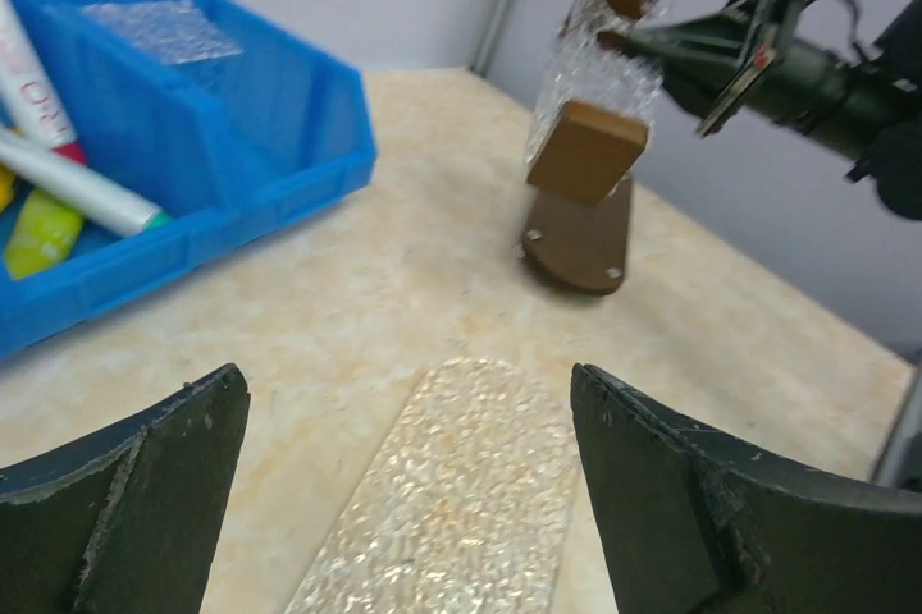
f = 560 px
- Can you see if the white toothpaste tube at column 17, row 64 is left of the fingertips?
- Yes.
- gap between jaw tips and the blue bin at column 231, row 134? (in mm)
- 266 millimeters.
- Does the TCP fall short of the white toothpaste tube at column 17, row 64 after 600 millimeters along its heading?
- No.
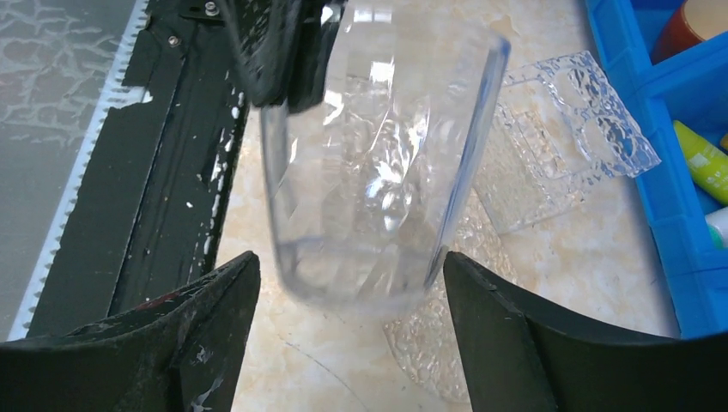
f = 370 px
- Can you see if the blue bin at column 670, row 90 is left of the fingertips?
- No.
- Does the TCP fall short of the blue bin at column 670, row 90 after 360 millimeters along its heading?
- No.
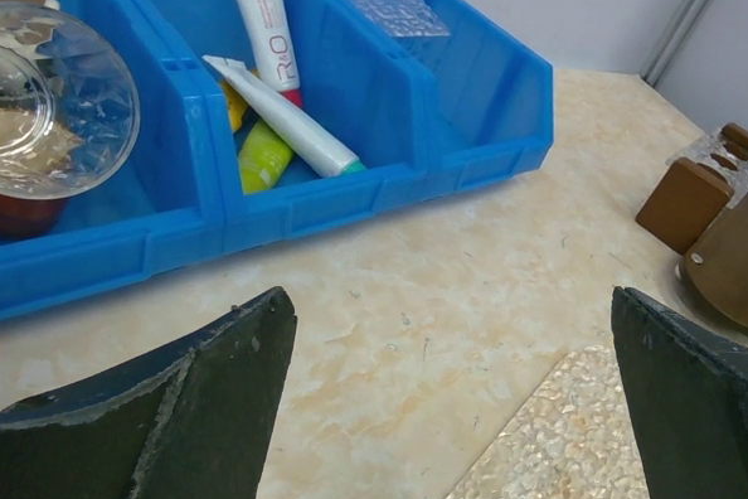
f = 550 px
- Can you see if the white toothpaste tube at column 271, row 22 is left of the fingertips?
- Yes.
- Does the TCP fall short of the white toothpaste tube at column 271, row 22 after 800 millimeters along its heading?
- No.
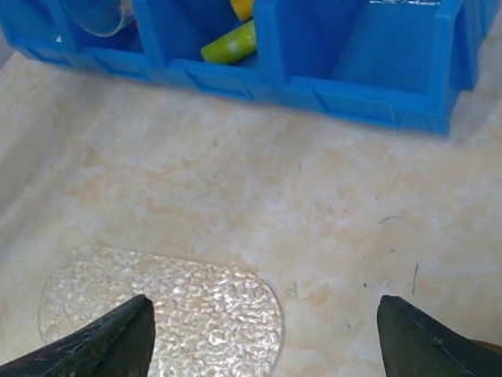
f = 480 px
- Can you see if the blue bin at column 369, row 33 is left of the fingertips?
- No.
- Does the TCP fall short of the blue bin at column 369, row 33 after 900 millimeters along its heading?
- No.
